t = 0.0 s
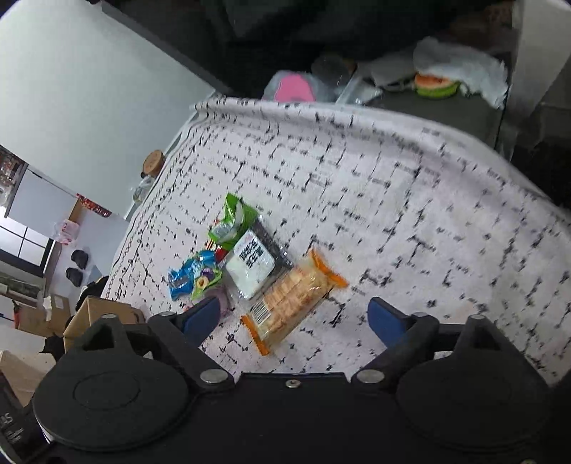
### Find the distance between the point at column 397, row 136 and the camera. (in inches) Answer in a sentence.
Relative to the camera, the point at column 397, row 136 sits at a depth of 8 in.

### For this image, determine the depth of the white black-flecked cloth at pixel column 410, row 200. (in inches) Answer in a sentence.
The white black-flecked cloth at pixel column 410, row 200 lies at roughly 9 in from the camera.

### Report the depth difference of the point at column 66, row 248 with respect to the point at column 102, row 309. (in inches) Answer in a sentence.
Measured from the camera, the point at column 66, row 248 sits behind the point at column 102, row 309 by 60 in.

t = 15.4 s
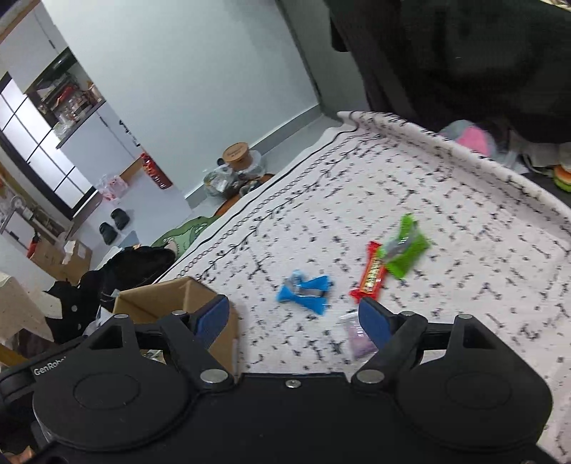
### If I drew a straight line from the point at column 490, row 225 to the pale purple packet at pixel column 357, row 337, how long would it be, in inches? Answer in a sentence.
The segment joining the point at column 490, row 225 and the pale purple packet at pixel column 357, row 337 has a length of 8 in.

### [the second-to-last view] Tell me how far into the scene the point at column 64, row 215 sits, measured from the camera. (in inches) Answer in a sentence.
The range from the camera to the point at column 64, row 215 is 69 in.

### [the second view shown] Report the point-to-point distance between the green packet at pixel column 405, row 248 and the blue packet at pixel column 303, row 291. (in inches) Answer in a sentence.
Measured in 3D, the distance from the green packet at pixel column 405, row 248 to the blue packet at pixel column 303, row 291 is 5 in.

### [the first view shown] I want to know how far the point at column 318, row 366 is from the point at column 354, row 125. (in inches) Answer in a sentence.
Taking depth into account, the point at column 318, row 366 and the point at column 354, row 125 are 9 in apart.

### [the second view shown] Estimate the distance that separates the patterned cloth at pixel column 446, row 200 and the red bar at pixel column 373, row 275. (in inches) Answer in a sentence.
The 3D distance between the patterned cloth at pixel column 446, row 200 and the red bar at pixel column 373, row 275 comes to 5 in.

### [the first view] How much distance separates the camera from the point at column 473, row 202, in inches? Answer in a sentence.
The estimated depth of the point at column 473, row 202 from the camera is 7 in.

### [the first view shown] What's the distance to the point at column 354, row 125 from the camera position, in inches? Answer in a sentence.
The camera is separated from the point at column 354, row 125 by 9 in.

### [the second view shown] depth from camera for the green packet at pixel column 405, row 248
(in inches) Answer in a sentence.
The green packet at pixel column 405, row 248 is at a depth of 10 in.

